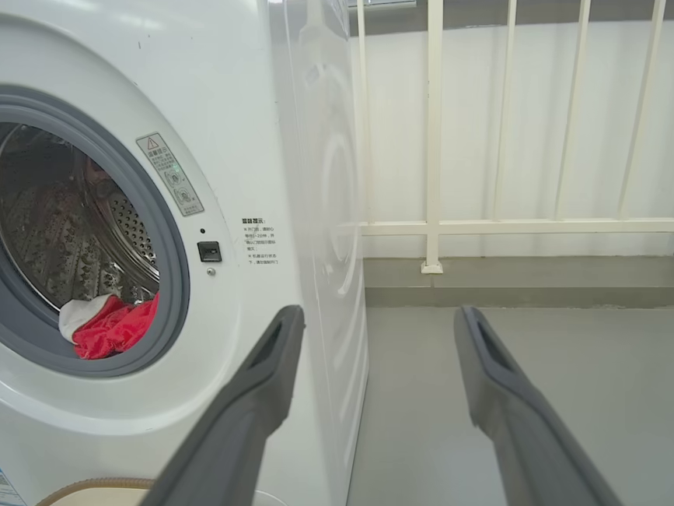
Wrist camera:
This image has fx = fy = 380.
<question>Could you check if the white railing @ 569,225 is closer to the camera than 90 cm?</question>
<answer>no</answer>
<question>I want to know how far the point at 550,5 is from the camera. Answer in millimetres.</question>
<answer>1114 mm</answer>
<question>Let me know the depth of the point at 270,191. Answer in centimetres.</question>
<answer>35.9 cm</answer>
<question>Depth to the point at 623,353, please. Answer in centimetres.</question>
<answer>91.0 cm</answer>
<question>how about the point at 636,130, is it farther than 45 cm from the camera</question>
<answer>yes</answer>
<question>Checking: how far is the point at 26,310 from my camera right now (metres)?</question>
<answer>0.552 m</answer>
